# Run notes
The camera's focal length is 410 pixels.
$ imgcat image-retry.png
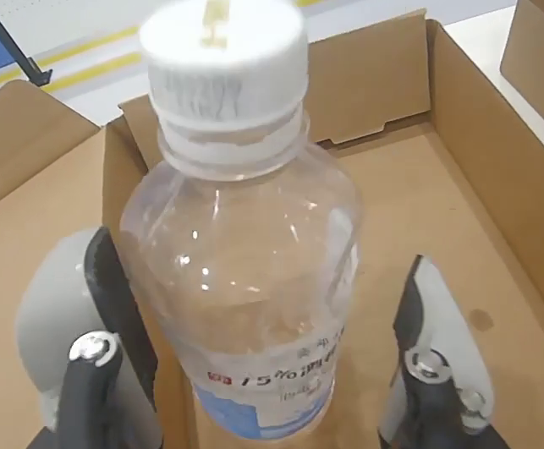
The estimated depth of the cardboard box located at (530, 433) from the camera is 17.8 centimetres.
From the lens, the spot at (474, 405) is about 8.2 centimetres away.
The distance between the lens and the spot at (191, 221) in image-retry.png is 9.3 centimetres.
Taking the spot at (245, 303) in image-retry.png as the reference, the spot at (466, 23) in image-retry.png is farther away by 26.2 centimetres.
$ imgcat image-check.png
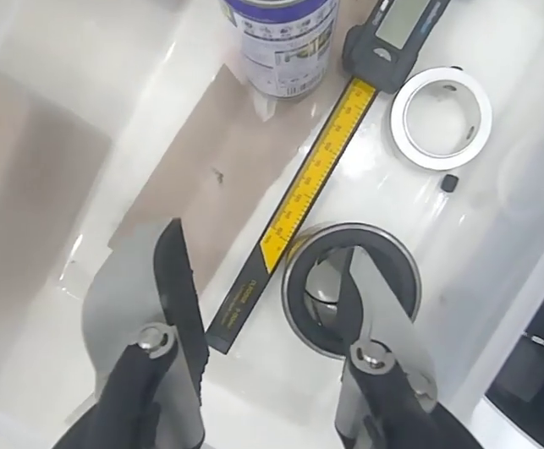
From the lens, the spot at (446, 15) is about 21.3 centimetres away.
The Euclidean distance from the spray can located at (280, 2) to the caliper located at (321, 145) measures 9.2 centimetres.
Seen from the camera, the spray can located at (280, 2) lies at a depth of 12.5 centimetres.
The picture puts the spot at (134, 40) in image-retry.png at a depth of 209.0 centimetres.
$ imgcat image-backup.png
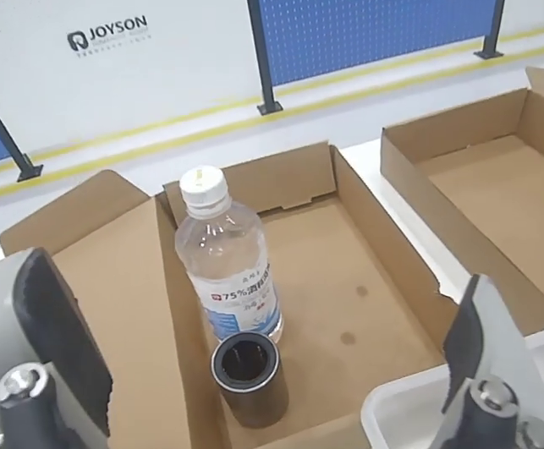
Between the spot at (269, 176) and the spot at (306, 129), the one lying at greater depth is the spot at (306, 129).
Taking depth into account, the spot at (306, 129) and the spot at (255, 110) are 40.3 centimetres apart.
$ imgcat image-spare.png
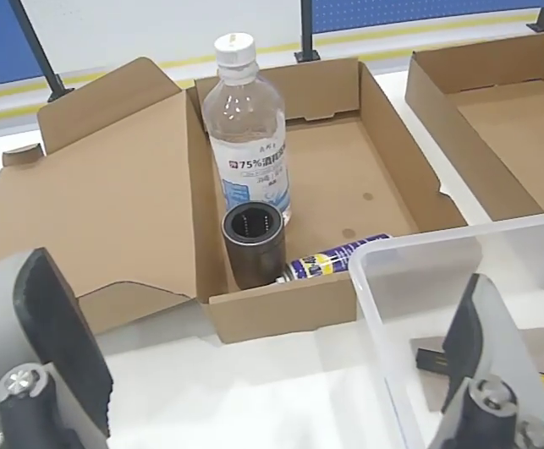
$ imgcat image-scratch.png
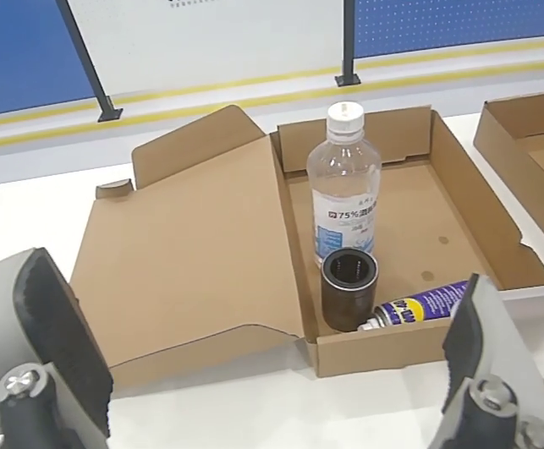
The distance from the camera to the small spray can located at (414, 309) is 35.4 centimetres.
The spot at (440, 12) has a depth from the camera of 230.1 centimetres.
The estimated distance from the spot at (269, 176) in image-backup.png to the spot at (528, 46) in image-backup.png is 284.2 centimetres.
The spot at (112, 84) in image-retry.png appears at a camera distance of 192.9 centimetres.
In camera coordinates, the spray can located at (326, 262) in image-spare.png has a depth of 33.0 centimetres.
